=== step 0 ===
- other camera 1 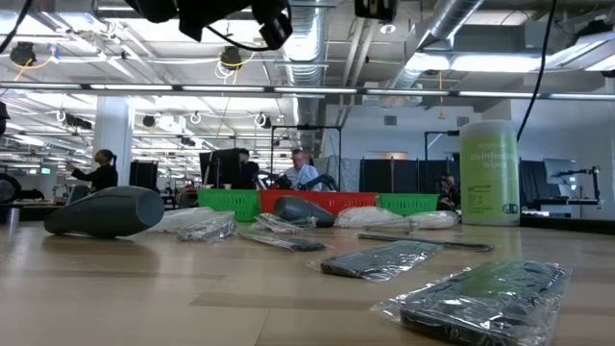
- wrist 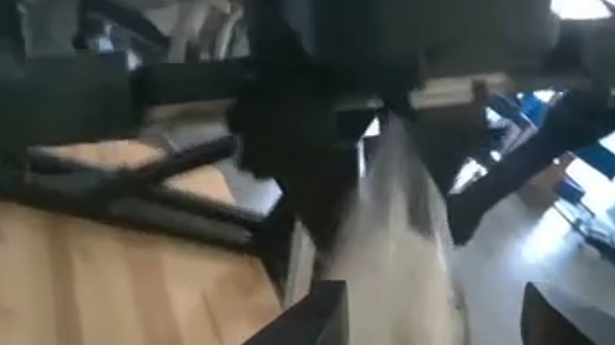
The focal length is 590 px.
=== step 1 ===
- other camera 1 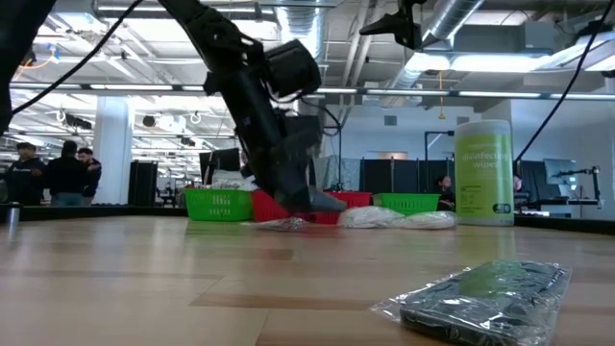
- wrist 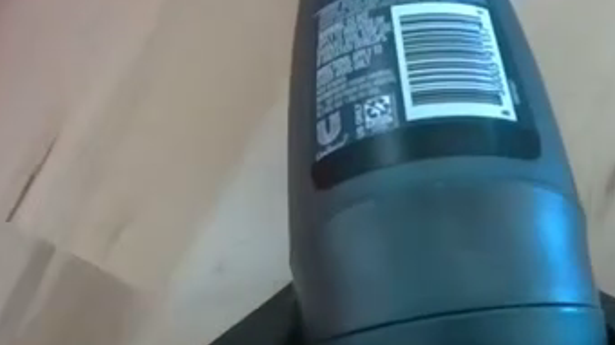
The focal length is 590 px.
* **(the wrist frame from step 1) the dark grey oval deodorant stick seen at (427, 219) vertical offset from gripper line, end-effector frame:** 3 cm up
